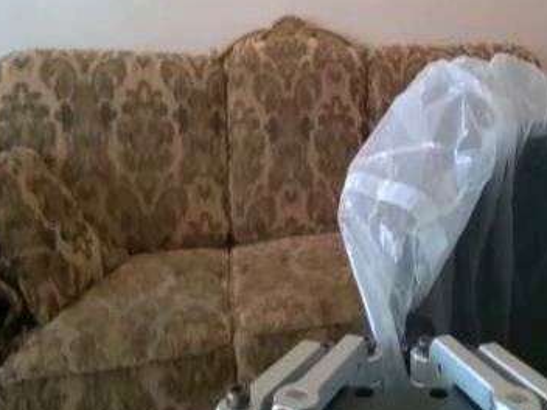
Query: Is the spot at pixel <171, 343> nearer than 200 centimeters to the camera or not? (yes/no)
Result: Yes
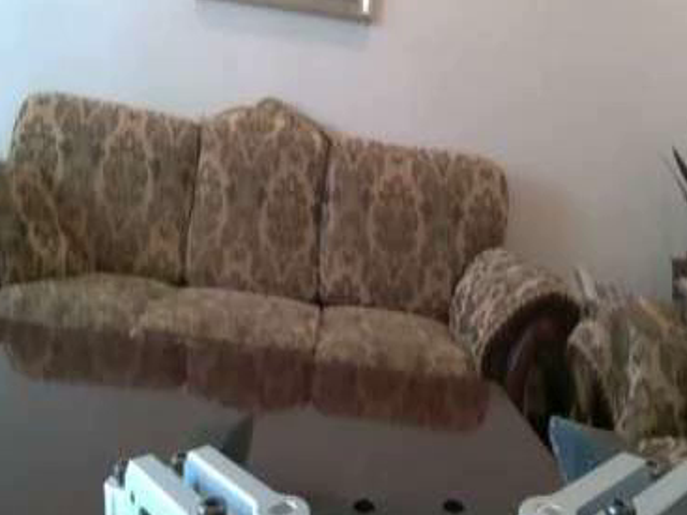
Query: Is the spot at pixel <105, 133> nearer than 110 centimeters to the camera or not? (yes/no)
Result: No
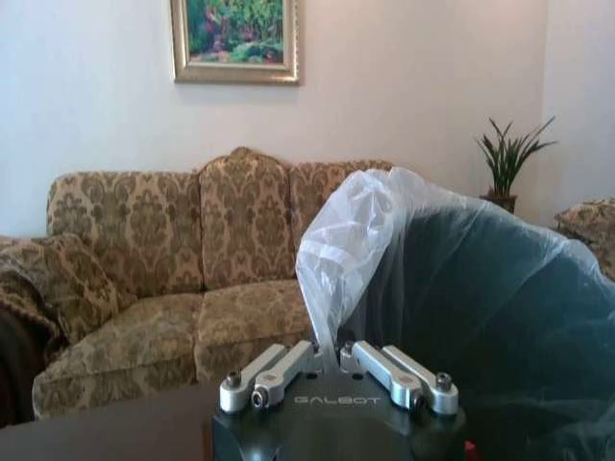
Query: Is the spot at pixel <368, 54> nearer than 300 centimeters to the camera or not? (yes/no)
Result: Yes
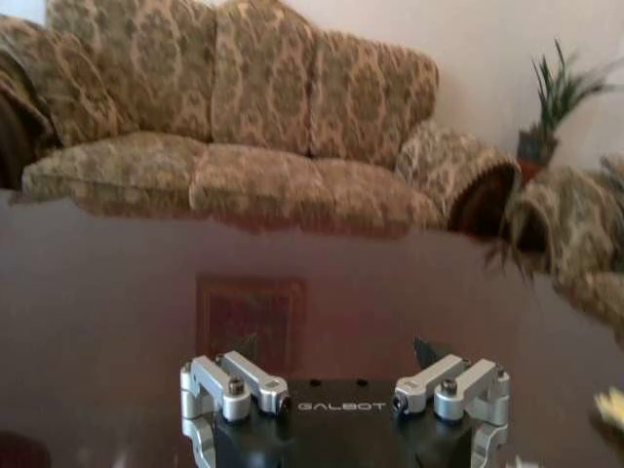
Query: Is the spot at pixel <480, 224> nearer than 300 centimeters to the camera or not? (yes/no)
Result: Yes
